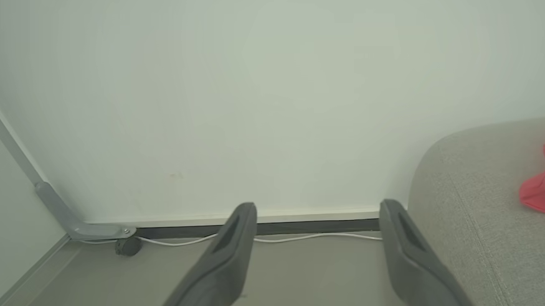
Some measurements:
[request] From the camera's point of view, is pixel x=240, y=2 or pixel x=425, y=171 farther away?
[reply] pixel x=240, y=2
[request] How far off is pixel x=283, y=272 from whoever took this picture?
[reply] 0.729 metres
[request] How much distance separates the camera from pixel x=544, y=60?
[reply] 0.503 metres
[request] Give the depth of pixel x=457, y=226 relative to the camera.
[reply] 0.311 metres
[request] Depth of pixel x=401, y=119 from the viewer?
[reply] 0.625 metres
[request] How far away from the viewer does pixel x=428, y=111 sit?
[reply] 0.602 metres
